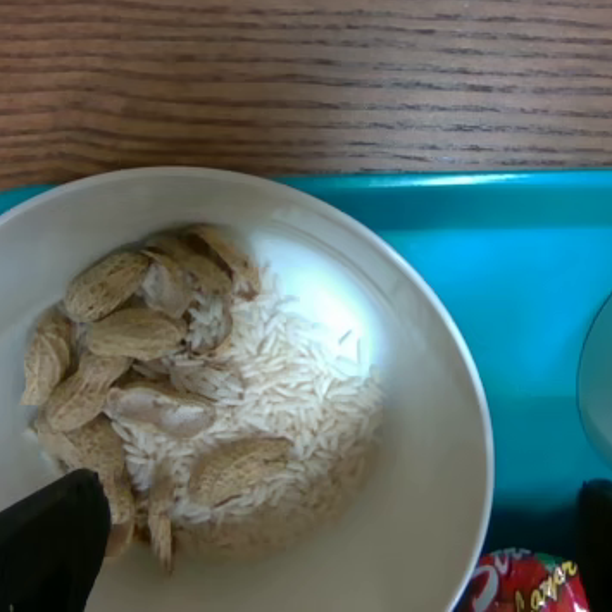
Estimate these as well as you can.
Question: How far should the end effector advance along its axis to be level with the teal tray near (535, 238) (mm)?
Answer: 72 millimeters

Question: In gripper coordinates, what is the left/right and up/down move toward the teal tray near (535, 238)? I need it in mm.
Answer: right by 52 millimeters, then up by 22 millimeters

